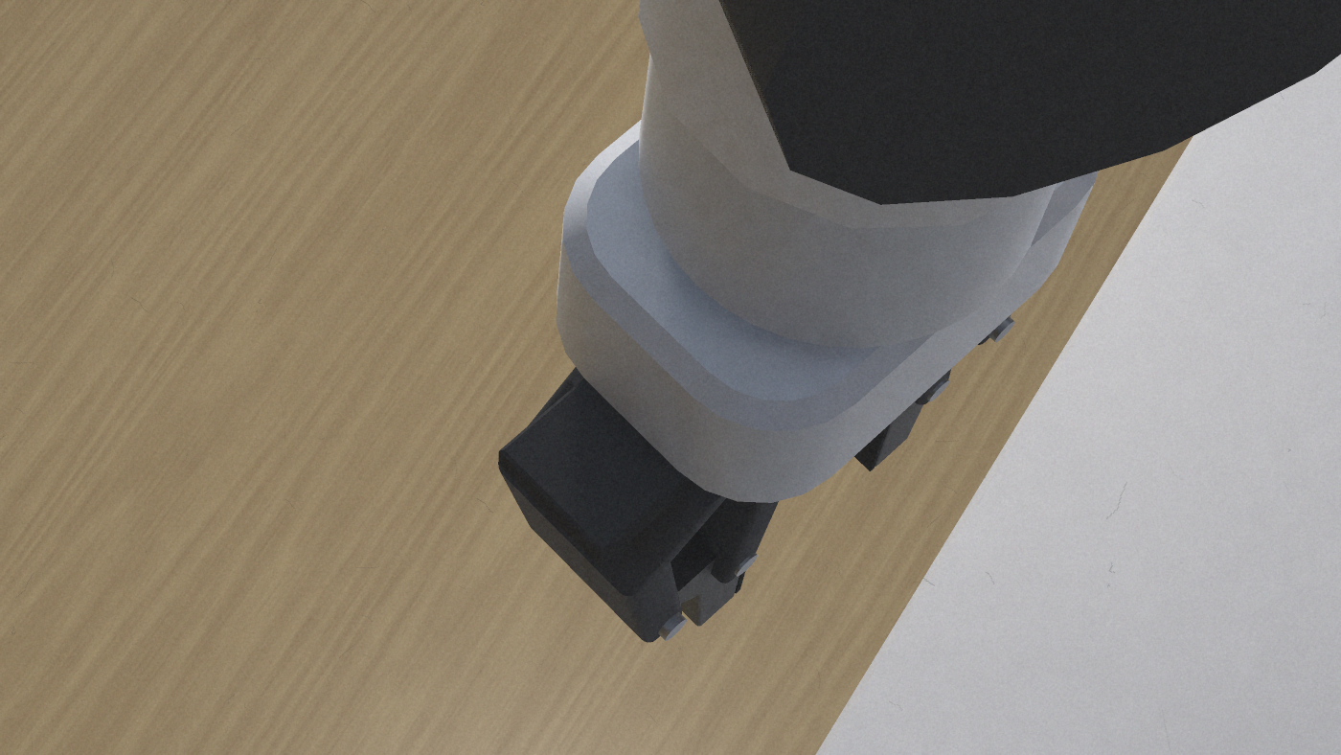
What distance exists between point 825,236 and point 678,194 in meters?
0.02

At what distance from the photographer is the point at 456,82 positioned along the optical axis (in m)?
1.54

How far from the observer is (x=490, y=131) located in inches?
60.25

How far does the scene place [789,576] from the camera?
56.35 inches

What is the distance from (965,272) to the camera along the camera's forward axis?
350 mm

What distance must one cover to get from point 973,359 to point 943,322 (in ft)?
3.69

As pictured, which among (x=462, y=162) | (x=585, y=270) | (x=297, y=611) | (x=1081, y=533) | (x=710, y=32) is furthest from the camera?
(x=462, y=162)

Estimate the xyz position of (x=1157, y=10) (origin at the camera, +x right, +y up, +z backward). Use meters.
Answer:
(0.044, 0.033, -0.266)

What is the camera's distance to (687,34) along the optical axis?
0.32m

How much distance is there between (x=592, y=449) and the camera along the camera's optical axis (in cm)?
39.2

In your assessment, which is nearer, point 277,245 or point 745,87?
point 745,87

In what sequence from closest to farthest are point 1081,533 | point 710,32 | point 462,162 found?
point 710,32 → point 1081,533 → point 462,162

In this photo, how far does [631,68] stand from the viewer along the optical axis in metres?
1.55

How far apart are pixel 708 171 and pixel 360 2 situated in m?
1.25

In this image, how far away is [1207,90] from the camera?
0.28 m

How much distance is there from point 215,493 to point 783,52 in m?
1.22

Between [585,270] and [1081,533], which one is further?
[1081,533]

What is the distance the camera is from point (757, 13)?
0.25 meters

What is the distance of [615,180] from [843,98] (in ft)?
0.38

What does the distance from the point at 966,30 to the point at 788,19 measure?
19 mm

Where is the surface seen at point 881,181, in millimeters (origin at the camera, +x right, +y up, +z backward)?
(20, 19, -278)

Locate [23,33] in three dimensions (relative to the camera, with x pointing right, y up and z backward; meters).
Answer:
(-0.344, 0.183, -1.549)

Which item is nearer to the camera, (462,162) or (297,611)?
(297,611)
